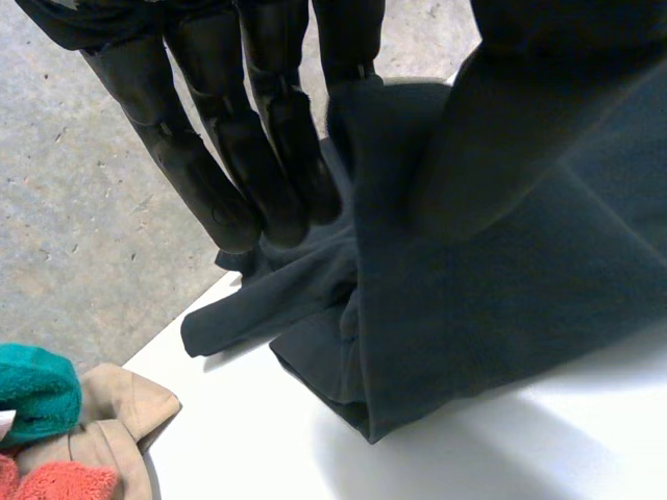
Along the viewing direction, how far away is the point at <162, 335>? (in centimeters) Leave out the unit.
52.7
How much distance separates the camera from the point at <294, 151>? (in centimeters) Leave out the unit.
13.0
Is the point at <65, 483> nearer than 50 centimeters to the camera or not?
Yes
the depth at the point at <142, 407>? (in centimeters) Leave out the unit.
31.5
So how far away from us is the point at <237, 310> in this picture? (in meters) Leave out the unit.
0.344
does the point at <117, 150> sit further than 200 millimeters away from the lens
Yes
